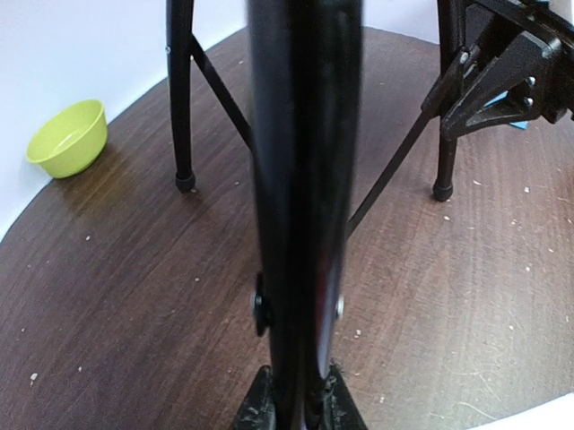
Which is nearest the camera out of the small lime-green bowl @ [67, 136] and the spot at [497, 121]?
the spot at [497, 121]
